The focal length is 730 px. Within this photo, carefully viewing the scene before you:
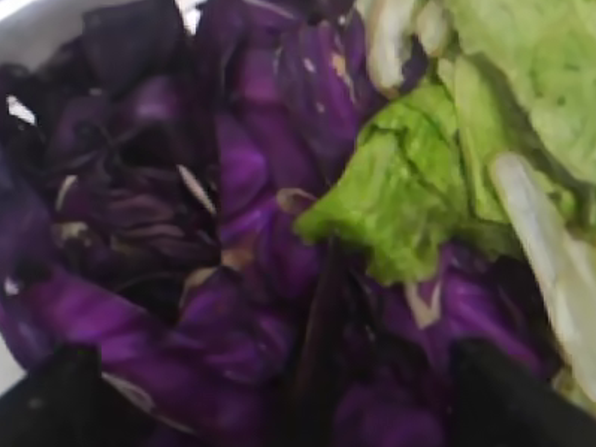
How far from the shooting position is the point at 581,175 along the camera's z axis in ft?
0.488

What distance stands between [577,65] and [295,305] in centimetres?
7.4

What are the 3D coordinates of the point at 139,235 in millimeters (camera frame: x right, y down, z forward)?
(-31, 2, 144)

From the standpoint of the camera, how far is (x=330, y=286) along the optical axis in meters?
0.146

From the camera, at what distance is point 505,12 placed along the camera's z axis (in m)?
0.145

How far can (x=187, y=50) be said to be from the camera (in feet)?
0.483

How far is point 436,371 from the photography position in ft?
0.519

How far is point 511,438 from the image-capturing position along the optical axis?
0.305ft

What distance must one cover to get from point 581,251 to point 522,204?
0.015 meters

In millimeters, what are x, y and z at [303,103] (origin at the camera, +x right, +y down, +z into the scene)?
(1, -23, 144)

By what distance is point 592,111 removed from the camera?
0.494 feet

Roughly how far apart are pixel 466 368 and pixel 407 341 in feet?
0.168

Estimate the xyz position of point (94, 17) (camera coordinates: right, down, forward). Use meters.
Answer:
(-0.039, -0.040, 0.140)

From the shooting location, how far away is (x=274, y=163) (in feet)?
0.478

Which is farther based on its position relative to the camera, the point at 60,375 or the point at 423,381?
the point at 423,381

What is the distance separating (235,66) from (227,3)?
13mm

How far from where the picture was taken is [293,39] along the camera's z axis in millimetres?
144

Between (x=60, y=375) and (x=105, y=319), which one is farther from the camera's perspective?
(x=105, y=319)

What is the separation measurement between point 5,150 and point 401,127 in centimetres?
7.8

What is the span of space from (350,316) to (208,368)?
0.032m
